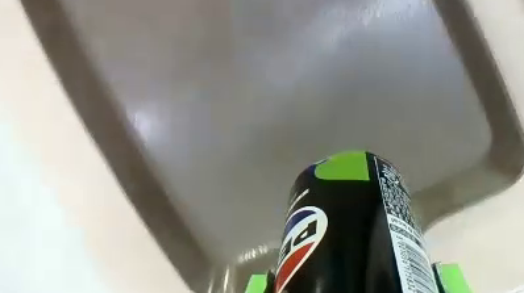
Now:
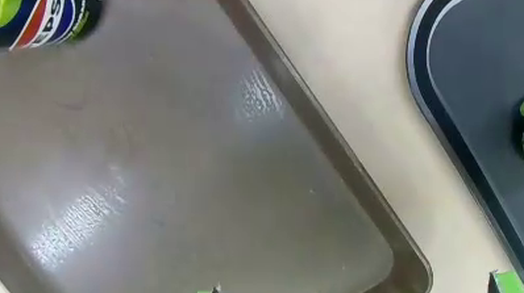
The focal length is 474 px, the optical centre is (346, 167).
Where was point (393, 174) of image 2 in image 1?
[502, 62]
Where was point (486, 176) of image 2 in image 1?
out of view
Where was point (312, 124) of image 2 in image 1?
[441, 3]
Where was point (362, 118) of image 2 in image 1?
[483, 7]
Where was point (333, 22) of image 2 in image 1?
out of view
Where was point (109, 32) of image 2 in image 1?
out of view
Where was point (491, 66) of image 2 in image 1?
out of view
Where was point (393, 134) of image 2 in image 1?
[507, 26]
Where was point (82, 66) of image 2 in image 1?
out of view
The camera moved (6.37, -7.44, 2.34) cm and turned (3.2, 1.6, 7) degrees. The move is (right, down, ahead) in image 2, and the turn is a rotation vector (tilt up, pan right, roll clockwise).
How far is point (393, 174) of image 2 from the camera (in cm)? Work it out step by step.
Match in image 1: (502, 62)
Lens distortion: too large to triangulate
Depth: about 30.6 cm
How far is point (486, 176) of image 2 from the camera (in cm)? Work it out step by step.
Match in image 1: out of view, so can't triangulate
Depth: about 30.7 cm
